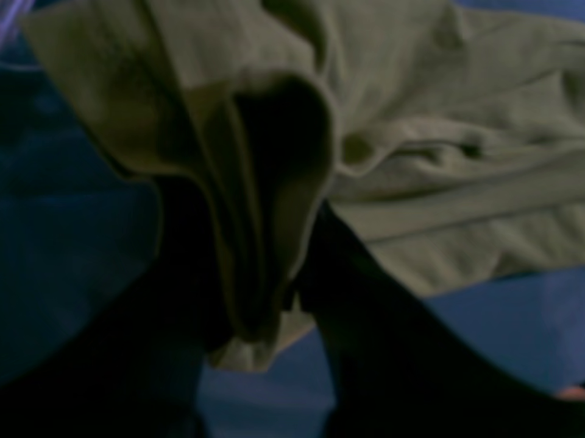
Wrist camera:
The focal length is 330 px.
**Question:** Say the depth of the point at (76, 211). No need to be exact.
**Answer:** I'd estimate 13 centimetres.

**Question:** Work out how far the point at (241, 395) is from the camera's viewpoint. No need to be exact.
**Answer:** Around 17 centimetres.

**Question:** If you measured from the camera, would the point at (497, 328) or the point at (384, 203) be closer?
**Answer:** The point at (384, 203) sits closer.

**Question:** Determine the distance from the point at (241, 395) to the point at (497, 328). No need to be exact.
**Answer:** Somewhere around 17 centimetres.

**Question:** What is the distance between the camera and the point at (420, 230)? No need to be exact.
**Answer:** 18 centimetres, roughly.

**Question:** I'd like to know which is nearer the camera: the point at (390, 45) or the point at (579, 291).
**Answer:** That's the point at (390, 45).

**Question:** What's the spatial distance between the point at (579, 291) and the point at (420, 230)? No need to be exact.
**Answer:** 15 centimetres

